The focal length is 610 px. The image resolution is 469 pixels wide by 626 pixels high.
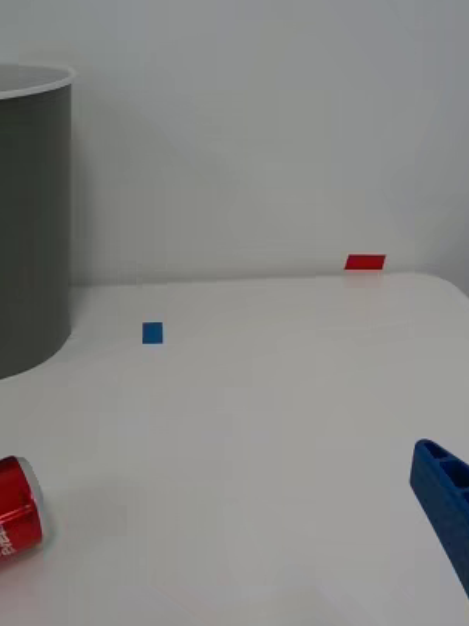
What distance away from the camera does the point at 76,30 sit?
1.730ft

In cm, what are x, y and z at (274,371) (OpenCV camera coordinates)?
(3.3, 4.9, 52.1)

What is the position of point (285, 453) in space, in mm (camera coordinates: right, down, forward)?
(35, 98, 433)

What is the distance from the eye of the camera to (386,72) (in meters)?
0.59

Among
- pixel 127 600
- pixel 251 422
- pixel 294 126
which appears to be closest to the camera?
pixel 127 600

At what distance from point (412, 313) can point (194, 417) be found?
273 mm

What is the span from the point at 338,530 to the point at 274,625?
77 millimetres

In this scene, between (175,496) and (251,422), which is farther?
(251,422)

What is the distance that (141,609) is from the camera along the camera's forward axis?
320mm

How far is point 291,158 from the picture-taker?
24.43 inches

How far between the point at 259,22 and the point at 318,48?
0.06 metres

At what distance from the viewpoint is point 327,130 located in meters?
0.61

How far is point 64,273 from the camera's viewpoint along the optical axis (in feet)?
1.70

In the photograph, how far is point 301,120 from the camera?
1.972 ft

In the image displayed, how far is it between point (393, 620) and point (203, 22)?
1.594 feet

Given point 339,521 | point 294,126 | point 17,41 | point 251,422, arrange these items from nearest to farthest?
1. point 339,521
2. point 251,422
3. point 17,41
4. point 294,126

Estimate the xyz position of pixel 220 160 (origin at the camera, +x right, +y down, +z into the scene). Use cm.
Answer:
(-1.4, -15.4, 61.0)

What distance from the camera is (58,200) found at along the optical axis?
0.47m

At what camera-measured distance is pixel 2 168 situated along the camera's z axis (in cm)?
40.4

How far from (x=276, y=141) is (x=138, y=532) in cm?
40.1

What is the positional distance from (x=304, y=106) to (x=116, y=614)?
1.547ft

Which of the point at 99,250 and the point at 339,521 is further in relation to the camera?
the point at 99,250

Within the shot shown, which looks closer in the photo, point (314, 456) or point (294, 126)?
point (314, 456)
